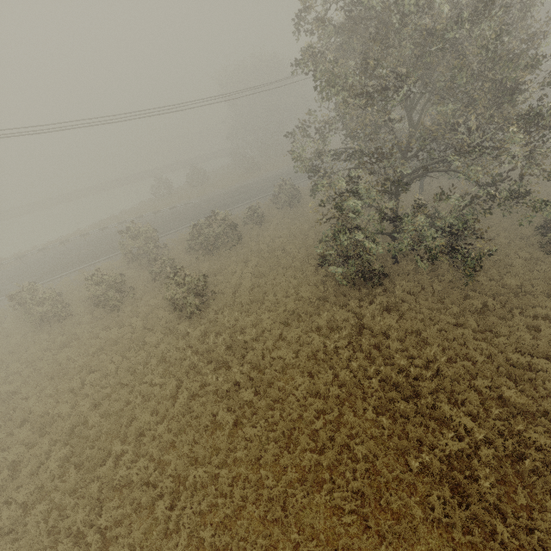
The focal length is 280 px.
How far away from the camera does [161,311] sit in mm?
17391

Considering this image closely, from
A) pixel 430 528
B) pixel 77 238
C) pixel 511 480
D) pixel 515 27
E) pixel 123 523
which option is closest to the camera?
pixel 430 528

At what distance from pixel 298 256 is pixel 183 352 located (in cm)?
1013

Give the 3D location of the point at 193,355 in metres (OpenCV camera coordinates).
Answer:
(-4.21, 4.12, 14.09)

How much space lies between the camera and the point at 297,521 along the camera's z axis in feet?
27.1

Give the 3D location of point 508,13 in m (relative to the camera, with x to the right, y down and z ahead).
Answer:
(8.85, -9.96, 10.47)

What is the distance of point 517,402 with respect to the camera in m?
9.52

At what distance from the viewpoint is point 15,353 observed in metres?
16.7

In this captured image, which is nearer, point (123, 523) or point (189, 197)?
point (123, 523)

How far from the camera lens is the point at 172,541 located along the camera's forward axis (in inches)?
320

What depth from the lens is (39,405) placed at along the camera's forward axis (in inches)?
517

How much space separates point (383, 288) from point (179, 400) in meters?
11.8

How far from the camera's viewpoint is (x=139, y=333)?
53.6 feet

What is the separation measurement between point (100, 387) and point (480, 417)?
16.3 metres

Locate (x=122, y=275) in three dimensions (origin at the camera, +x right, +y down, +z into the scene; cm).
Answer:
(-1086, 3, 1958)

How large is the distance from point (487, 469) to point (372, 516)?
142 inches

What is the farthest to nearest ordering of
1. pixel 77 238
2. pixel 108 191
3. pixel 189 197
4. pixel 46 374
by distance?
pixel 108 191
pixel 189 197
pixel 77 238
pixel 46 374

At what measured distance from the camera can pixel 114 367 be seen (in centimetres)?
1465

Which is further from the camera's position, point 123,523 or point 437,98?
point 437,98

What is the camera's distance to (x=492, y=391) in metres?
10.3
